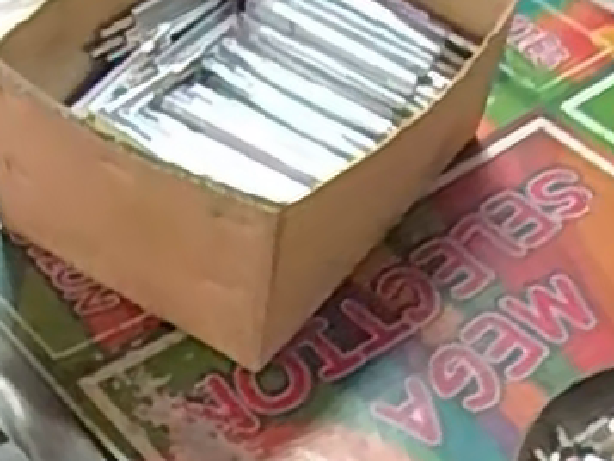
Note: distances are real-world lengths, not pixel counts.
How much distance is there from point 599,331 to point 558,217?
0.051 metres

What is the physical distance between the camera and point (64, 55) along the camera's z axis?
407 millimetres

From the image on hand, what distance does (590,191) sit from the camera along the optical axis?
17.98 inches

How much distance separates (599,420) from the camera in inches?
14.30

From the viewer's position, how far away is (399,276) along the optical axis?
0.416 m

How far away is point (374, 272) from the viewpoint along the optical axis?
415 millimetres

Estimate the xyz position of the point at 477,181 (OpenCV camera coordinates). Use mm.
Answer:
(60, -17, 452)

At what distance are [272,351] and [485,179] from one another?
119mm

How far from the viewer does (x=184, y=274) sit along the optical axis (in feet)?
1.204

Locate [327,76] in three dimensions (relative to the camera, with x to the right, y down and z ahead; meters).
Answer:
(0.006, -0.053, 0.436)

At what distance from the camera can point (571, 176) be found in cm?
46.1

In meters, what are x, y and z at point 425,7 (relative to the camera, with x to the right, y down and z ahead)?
(0.041, -0.079, 0.453)

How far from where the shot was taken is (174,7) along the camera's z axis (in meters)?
0.447

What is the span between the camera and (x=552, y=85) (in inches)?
19.73

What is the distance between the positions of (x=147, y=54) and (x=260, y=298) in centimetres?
11.8

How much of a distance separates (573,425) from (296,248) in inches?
3.67

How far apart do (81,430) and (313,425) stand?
0.070m
